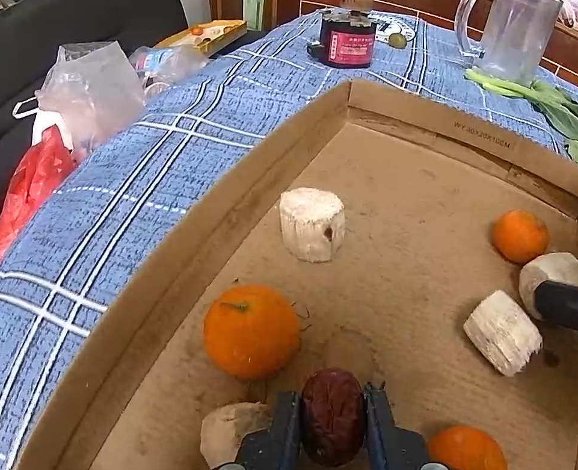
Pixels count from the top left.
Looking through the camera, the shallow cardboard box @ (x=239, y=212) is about 7.2 in away.
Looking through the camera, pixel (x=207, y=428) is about 4.3 in away.
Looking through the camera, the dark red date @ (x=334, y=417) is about 3.9 in away.
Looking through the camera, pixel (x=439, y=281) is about 6.8 in away.
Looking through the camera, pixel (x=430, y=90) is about 13.1 in away.
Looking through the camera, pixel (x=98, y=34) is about 32.7 in away.
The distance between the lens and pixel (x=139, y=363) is 5.3 in.
